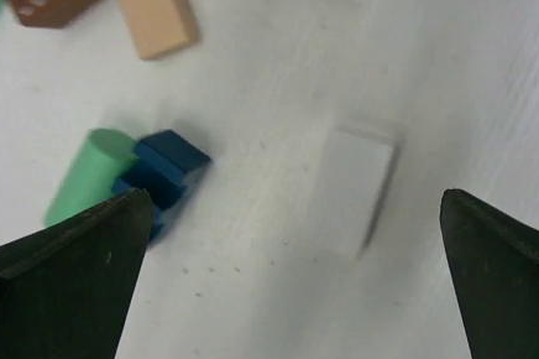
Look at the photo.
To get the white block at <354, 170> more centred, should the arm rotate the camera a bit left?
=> no
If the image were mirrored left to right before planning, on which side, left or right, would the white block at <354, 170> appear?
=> left
